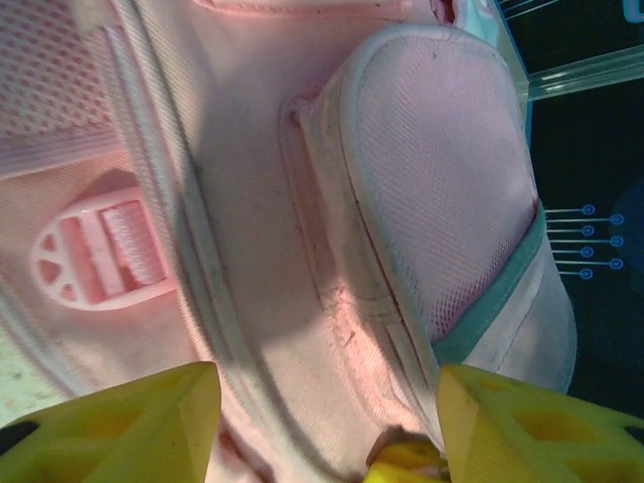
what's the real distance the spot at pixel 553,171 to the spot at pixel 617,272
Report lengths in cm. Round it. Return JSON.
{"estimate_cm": 21}
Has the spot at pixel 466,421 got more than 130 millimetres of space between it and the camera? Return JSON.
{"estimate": false}
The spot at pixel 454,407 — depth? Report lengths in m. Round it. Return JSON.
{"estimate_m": 0.08}
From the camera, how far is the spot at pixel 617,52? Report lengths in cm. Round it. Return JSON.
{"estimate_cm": 66}
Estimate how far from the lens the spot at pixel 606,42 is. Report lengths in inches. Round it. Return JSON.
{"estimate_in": 26}
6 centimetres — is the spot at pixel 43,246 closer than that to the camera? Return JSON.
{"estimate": false}
